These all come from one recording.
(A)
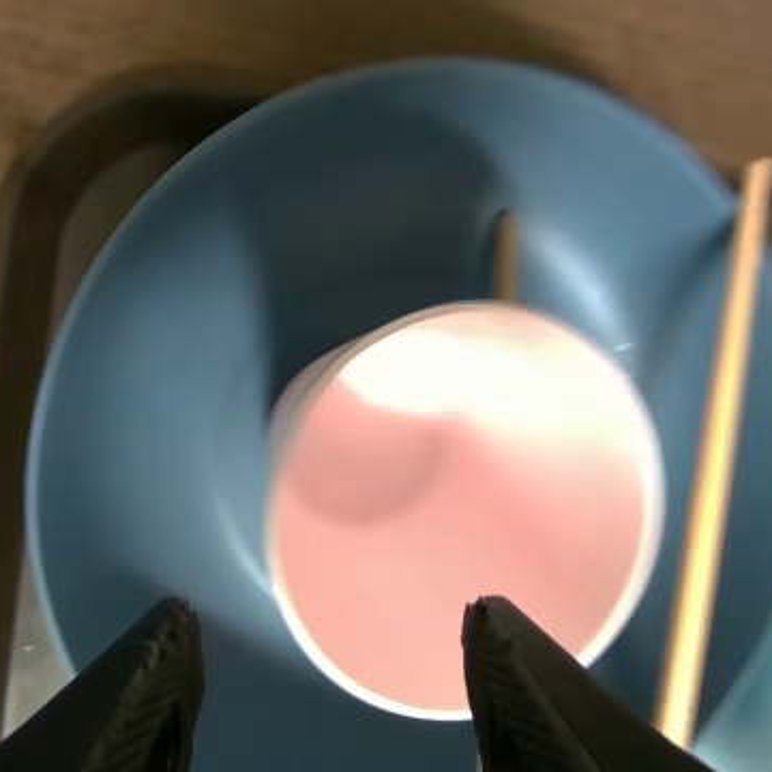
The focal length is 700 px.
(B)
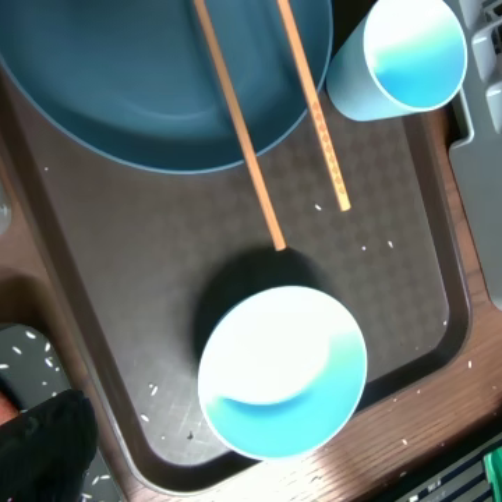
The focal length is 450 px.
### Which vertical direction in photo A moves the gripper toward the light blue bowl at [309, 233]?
Up.

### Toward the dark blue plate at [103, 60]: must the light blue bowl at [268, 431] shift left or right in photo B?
Left.

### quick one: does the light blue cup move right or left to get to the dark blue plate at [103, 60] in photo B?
Left.

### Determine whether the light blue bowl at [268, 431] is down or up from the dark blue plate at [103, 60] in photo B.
Down.

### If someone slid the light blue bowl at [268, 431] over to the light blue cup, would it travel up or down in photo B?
Up.

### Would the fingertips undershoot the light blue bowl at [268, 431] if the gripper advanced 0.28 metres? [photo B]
No.

